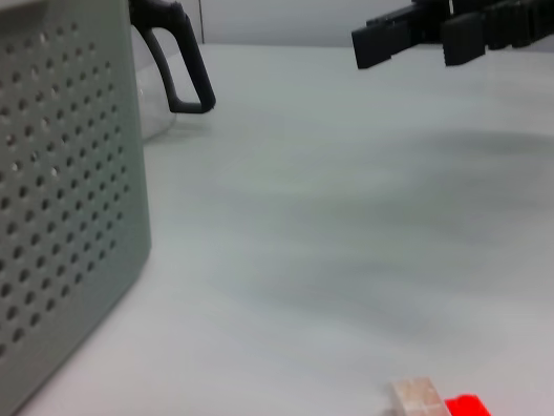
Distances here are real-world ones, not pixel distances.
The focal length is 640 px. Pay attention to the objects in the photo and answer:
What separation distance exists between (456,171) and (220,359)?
0.827 feet

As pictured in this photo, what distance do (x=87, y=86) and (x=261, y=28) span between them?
0.651m

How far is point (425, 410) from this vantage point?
240mm

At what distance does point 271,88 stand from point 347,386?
0.449m

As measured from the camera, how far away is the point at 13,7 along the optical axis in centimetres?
21.2

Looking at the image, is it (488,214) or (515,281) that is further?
(488,214)

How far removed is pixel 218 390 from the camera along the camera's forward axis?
26.9 centimetres

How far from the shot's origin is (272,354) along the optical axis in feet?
0.949

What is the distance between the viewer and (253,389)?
26.9 cm

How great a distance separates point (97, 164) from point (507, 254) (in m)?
0.225

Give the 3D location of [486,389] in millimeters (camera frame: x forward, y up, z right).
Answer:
(266, -74, 85)

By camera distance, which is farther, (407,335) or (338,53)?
(338,53)

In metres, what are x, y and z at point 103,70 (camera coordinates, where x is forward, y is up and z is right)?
(0.280, 0.060, -0.076)

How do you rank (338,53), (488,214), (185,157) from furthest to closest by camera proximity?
(338,53)
(185,157)
(488,214)

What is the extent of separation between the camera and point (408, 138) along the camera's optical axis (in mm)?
524

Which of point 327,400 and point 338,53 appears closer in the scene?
point 327,400

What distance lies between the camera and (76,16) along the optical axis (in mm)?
257

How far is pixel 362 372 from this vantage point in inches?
10.89

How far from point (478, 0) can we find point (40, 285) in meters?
0.247

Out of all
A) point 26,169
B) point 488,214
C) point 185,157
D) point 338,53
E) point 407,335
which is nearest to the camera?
point 26,169

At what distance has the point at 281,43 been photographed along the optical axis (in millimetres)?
891

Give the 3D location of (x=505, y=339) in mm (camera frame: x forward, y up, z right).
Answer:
(294, -59, 103)

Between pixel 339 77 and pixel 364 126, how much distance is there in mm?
164
